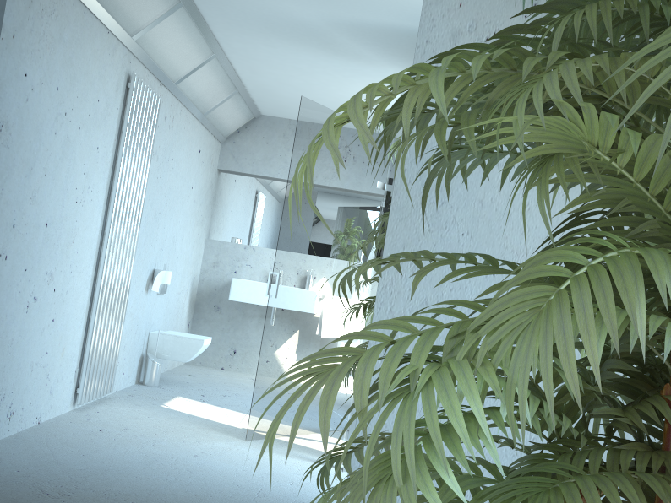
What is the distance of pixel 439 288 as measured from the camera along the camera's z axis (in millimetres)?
1922

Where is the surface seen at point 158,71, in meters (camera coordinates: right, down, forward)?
(-0.47, -0.47, 2.00)

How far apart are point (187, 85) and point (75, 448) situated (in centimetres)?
99

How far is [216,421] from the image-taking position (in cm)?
194

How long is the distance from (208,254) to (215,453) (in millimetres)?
519

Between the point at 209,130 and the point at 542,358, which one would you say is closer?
the point at 542,358

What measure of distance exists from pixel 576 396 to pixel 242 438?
4.69 ft

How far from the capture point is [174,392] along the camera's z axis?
1.95 metres

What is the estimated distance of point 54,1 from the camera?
2.02 meters

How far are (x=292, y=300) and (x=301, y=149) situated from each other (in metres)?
0.40

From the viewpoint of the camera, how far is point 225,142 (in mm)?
1980

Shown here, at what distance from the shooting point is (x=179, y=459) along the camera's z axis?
1.94m

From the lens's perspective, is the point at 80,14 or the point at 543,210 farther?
the point at 80,14

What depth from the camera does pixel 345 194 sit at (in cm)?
196

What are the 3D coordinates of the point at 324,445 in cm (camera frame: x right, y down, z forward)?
(-1, 17, 67)

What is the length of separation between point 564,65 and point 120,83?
5.04 feet

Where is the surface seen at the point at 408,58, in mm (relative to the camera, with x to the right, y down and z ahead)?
(192, -505, 1972)

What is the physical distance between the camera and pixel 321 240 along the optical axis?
1.96m

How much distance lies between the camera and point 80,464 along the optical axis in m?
1.95

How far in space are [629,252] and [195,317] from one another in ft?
4.65

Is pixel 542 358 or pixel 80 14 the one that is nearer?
pixel 542 358

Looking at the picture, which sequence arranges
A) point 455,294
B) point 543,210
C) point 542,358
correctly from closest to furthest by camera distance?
point 542,358 < point 543,210 < point 455,294

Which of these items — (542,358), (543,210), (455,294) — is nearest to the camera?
(542,358)
